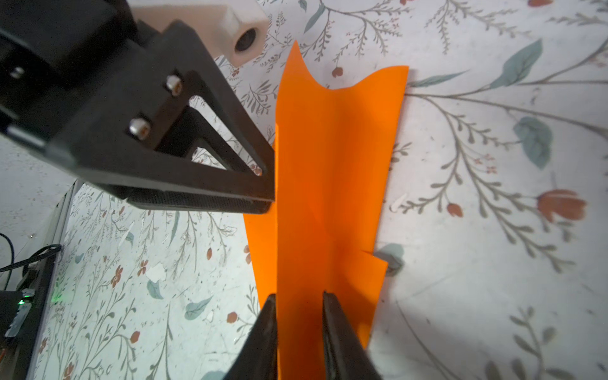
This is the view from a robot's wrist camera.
my fingertips and the orange paper at [340, 209]: how far apart? Tell me briefly.
Answer:
Around 47 millimetres, I'd say.
